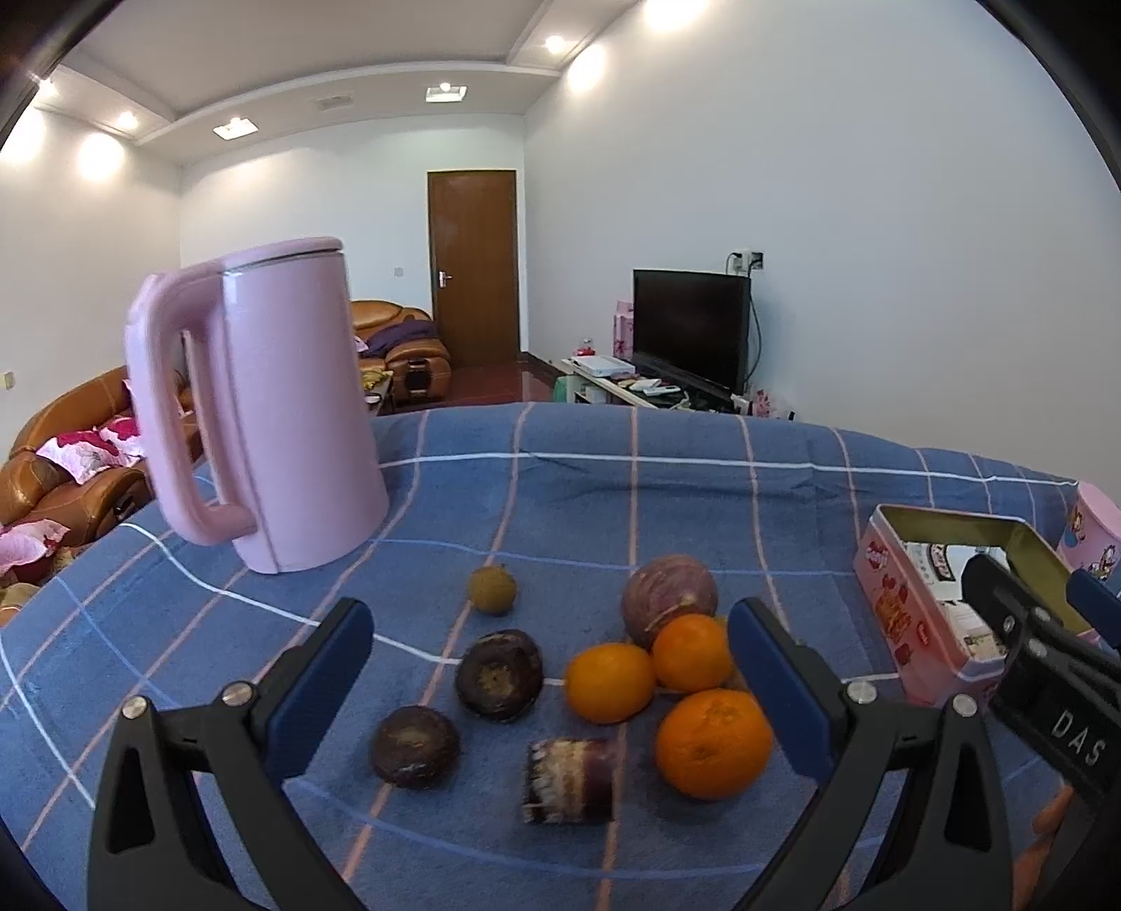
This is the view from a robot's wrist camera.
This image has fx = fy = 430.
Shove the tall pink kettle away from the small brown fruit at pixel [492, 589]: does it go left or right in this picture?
left
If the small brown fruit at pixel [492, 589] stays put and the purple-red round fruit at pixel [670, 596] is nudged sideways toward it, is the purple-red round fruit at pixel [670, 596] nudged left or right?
left
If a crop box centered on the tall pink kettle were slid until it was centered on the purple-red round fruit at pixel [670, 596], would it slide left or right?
right
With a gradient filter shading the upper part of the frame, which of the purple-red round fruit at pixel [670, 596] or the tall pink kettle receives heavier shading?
the tall pink kettle
